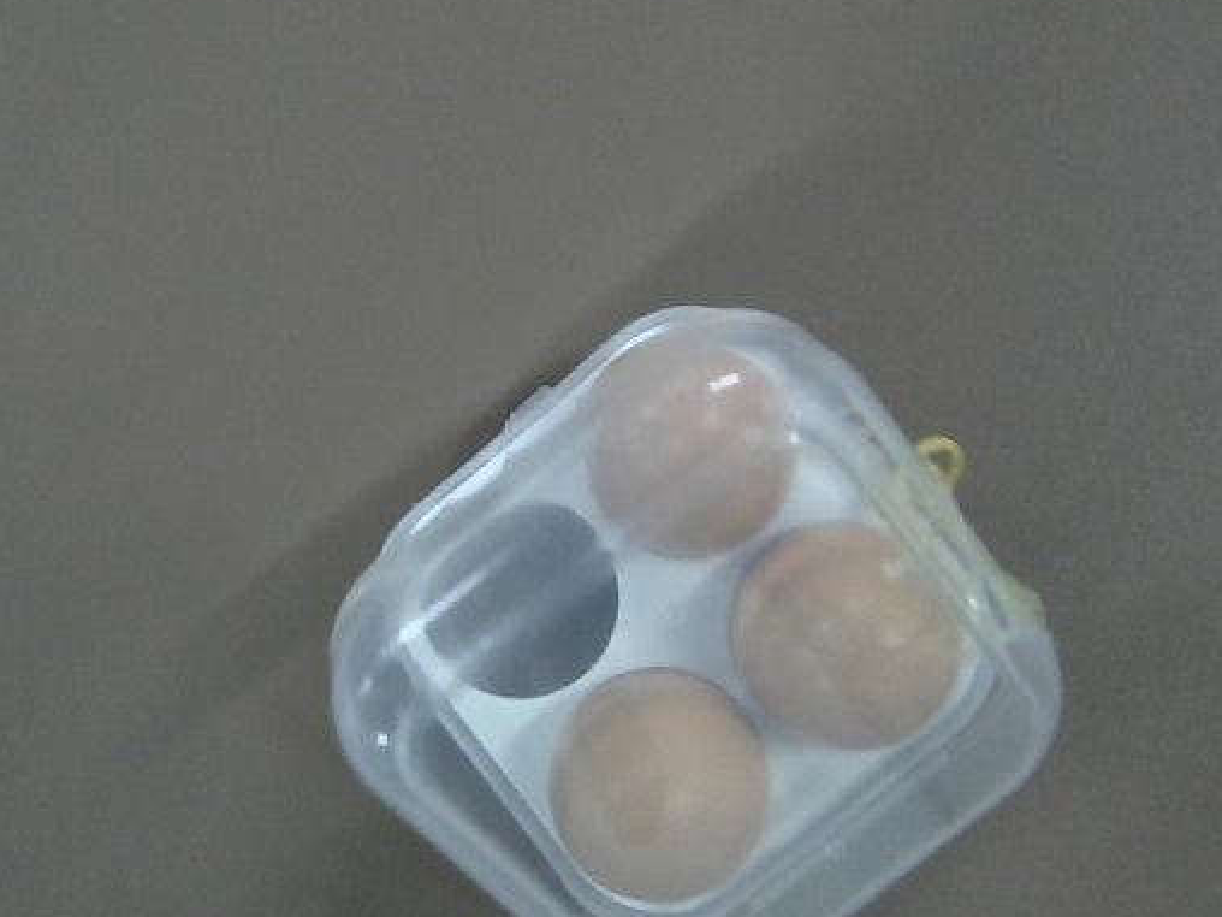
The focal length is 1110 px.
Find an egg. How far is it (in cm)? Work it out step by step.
Position in the image: (660, 776)
Endpoints: (660, 670), (660, 901)
Size in the image = 901 - 670 = 231 px
Physical size ~ 4.2 cm
Depth = focal length * physical size / size in the image = 1110 * 4.2 / 231 = 20.2 cm
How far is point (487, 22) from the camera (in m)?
0.270
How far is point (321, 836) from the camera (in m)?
0.267
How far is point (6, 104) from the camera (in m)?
0.288
